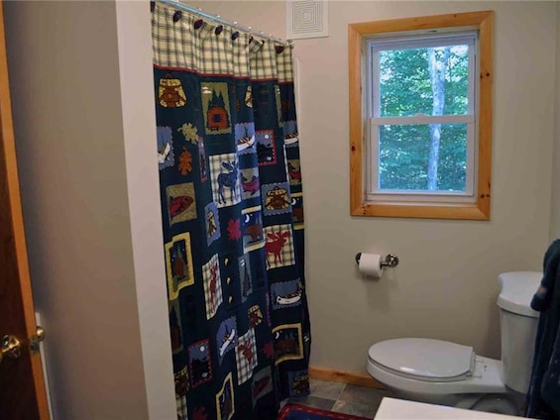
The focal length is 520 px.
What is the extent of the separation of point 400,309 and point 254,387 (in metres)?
0.86

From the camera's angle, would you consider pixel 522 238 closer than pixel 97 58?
No

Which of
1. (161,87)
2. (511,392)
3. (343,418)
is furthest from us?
(343,418)

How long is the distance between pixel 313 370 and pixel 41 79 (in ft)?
7.19

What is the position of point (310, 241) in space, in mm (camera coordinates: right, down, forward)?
(166, 169, 2841)

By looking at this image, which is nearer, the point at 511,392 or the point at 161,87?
the point at 161,87

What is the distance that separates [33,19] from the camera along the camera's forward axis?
1309mm

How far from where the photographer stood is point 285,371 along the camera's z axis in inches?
107

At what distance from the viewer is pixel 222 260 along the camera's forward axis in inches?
83.3

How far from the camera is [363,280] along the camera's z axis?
2771 millimetres

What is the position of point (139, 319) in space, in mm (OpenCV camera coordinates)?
(-360, 280, 1335)

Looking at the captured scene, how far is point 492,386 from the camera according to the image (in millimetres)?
2131

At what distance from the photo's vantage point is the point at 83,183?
1.33 meters

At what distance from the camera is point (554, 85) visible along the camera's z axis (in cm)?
229

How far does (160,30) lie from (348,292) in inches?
66.2

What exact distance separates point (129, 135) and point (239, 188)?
3.16 ft

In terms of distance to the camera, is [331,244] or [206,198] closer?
[206,198]

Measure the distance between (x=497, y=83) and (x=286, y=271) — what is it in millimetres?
1320

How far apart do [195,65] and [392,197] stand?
4.28ft

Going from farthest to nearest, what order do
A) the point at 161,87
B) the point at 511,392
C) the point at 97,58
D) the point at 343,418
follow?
the point at 343,418 → the point at 511,392 → the point at 161,87 → the point at 97,58

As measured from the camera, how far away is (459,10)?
2.40 m

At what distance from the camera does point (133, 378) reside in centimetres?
138

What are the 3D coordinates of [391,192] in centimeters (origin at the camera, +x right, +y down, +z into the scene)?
(58, -9, 275)
